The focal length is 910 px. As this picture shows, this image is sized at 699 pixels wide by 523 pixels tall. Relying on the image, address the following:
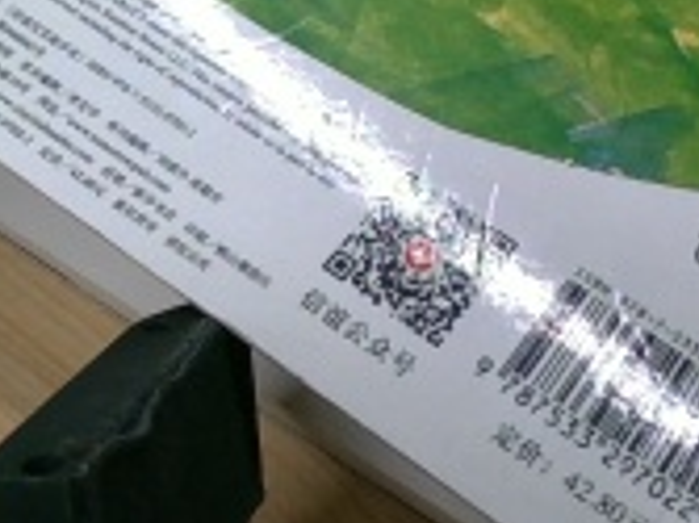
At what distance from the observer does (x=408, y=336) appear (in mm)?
84

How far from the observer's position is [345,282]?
88mm

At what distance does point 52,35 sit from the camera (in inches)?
4.60

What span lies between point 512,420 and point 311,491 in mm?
40

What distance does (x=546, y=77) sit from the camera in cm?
9.4

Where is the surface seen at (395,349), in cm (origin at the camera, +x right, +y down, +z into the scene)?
(0.4, 0.8, 8.4)

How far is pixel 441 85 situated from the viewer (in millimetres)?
95

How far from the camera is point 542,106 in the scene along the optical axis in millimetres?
92

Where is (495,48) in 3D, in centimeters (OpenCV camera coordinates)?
(1.6, -2.2, 9.6)

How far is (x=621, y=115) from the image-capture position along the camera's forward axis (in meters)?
0.091

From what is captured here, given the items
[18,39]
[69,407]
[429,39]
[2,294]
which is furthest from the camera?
[2,294]

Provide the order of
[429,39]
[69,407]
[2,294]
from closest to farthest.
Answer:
[69,407]
[429,39]
[2,294]

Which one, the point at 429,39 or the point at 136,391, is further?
the point at 429,39

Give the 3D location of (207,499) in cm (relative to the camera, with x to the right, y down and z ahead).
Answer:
(-1.2, 2.1, 8.0)

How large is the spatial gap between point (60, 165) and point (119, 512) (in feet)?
0.177

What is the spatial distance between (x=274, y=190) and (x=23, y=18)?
45 millimetres

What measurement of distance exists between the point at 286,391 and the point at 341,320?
0.077 ft

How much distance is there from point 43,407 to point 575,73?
2.32 inches

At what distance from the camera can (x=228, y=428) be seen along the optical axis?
0.085m

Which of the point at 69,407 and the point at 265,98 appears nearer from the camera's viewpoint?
the point at 69,407

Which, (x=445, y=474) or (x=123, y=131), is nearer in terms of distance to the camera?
(x=445, y=474)

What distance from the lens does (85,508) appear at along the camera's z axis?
0.063 m
